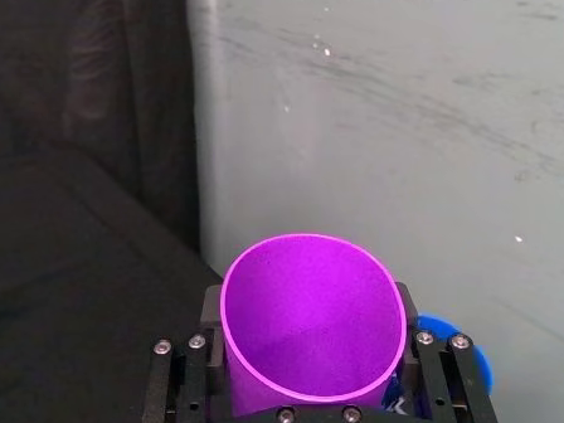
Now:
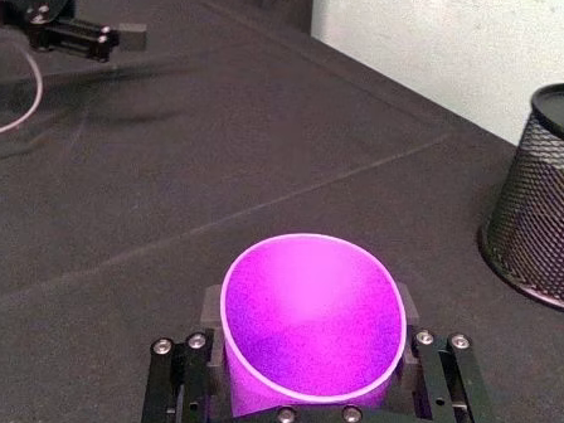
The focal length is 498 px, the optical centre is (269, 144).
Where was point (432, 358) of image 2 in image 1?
on the gripper
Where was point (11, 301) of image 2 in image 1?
out of view
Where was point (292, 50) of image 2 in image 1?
[144, 257]
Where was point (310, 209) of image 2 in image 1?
out of view
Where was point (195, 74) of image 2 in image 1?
[28, 315]
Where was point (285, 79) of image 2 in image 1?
[127, 309]
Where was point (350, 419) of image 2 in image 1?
on the gripper
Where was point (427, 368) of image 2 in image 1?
on the gripper
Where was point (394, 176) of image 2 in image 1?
out of view
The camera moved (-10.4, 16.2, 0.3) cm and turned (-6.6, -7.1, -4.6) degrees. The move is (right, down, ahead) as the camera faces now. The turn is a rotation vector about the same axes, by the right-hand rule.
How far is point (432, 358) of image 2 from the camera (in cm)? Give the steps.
Same point in image 1: it moves with the camera, so can't triangulate
Depth by eye ≈ 13.8 cm
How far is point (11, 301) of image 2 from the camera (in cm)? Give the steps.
Same point in image 1: out of view, so can't triangulate
Depth by eye ≈ 25.3 cm
